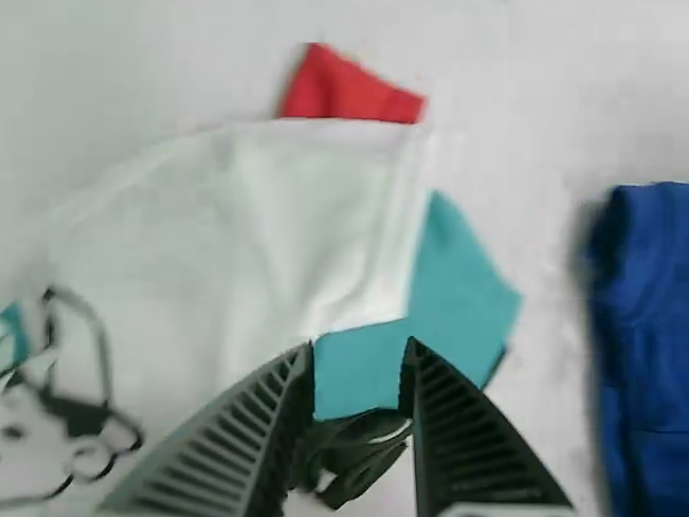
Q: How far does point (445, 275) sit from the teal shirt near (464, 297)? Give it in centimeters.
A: 1.4 centimetres
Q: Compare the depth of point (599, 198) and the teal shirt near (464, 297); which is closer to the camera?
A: the teal shirt near (464, 297)
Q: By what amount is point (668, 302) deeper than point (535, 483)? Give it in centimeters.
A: 17.4 centimetres
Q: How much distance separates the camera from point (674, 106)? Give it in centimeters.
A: 26.3 centimetres
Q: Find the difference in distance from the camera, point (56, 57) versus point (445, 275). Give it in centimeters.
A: 10.3 centimetres
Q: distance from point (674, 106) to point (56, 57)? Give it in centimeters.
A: 35.7 centimetres
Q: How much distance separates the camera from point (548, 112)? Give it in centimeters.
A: 27.3 centimetres
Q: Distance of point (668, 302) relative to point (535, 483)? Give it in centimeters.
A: 21.8 centimetres
